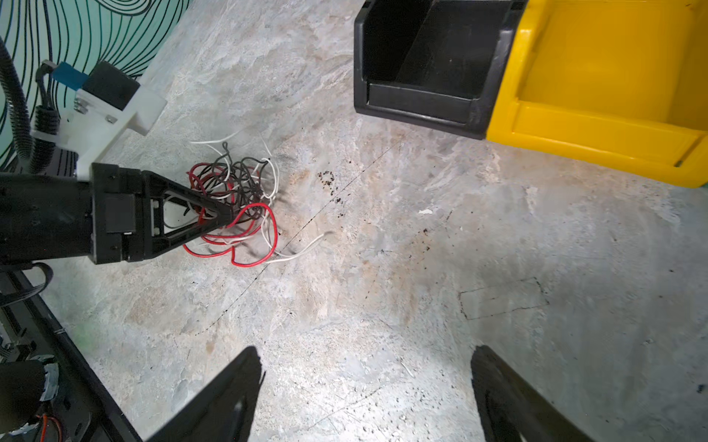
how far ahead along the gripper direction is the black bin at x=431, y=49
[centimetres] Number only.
24.9
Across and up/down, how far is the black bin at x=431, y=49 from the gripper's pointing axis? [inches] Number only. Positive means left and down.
[-3.0, -4.6]
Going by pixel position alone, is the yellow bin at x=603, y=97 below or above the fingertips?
above
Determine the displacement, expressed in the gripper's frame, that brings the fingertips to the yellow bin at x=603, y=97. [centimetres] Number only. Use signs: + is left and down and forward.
[-19.2, -7.9, 15.3]
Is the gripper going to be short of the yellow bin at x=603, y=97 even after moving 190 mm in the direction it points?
nope
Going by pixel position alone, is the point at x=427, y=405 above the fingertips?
nope
